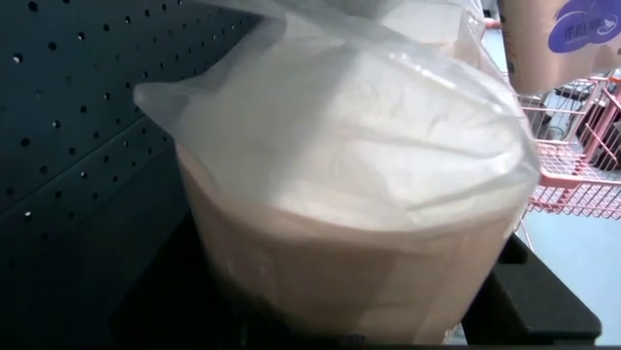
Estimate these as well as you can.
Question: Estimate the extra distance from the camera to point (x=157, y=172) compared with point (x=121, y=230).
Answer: Approximately 0.059 m.

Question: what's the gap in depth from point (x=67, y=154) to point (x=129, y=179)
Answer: Around 0.067 m, I think.

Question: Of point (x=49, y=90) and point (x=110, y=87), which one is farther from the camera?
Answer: Point (x=110, y=87), by depth.

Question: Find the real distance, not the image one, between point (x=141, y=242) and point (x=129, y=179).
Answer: Looks like 0.083 m.

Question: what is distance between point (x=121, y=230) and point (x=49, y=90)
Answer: My estimate is 0.127 m.

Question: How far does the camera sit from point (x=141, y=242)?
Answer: Close to 0.281 m.

